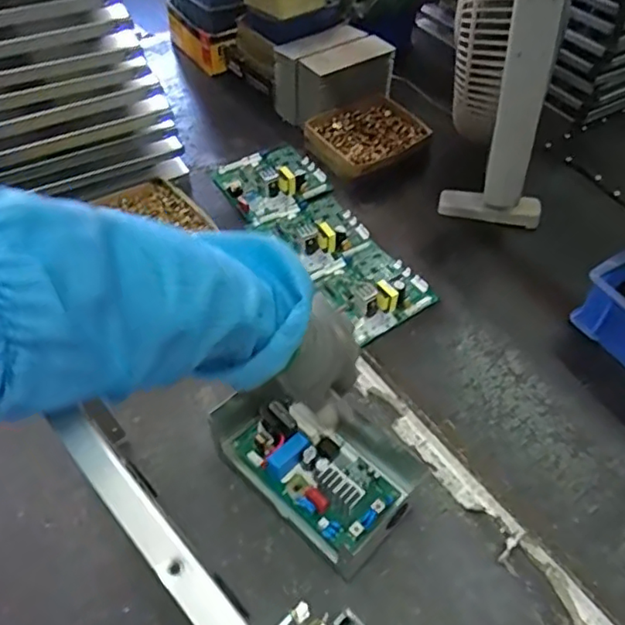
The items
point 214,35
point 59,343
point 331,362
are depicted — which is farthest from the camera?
point 214,35

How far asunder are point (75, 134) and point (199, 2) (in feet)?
1.529

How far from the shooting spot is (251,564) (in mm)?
540

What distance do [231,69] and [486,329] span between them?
734 millimetres

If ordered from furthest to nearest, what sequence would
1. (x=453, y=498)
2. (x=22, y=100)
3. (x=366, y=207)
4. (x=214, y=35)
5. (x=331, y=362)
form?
(x=214, y=35) → (x=366, y=207) → (x=22, y=100) → (x=453, y=498) → (x=331, y=362)

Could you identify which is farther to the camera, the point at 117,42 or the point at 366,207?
the point at 366,207

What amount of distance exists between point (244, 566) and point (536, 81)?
2.111 feet

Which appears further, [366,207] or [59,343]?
[366,207]

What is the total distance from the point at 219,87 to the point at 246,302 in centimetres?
86.1

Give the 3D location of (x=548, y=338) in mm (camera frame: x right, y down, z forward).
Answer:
(305, 33, 743)

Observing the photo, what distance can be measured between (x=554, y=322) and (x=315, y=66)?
55.5 centimetres

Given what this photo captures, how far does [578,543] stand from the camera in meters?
0.566

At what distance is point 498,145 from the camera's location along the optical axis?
77.6cm

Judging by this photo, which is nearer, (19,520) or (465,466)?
(19,520)

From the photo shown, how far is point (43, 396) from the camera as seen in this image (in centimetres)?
25.7

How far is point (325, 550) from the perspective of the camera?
0.536m

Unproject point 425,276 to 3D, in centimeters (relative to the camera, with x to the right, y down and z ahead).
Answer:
(15.5, -4.9, 78.7)

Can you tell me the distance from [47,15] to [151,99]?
0.162 metres

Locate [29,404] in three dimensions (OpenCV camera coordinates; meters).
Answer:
(-0.125, 0.041, 0.256)

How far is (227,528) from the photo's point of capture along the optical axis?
22.20 inches

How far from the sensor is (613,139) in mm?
1088

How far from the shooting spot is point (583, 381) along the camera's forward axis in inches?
27.40

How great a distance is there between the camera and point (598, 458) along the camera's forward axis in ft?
2.055
